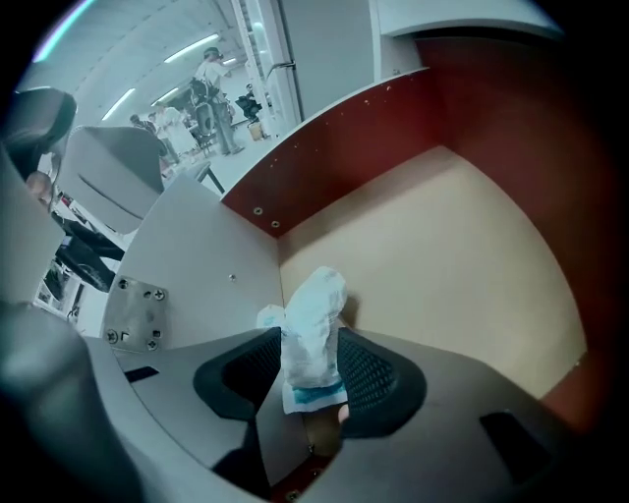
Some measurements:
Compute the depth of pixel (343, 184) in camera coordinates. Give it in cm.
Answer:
17.8 cm or so.
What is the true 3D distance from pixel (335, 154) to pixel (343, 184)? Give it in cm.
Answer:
Around 4.0 cm.
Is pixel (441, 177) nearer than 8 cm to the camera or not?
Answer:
No.
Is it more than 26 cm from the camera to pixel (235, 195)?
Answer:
No.
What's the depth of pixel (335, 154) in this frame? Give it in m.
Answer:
Pixel (335, 154) sits about 0.148 m away.
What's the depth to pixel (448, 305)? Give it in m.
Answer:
Somewhere near 0.093 m.
